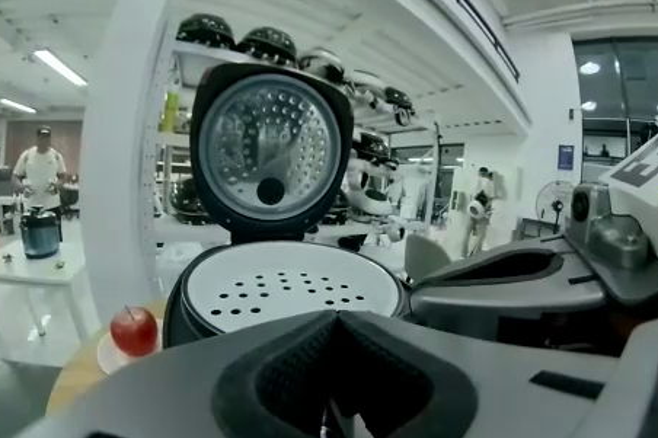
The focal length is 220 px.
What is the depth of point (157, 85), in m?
0.71
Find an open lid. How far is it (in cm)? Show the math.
Location: (268, 149)
Edges: (189, 153), (350, 153)
Size in pixels = 350 - 189 = 161 px
Physical size ≈ 25.7 cm
Distance from the camera = focal length × physical size / size in pixels = 220 × 25.7 / 161 = 35.1 cm
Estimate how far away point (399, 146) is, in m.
6.14
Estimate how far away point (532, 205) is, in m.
3.19
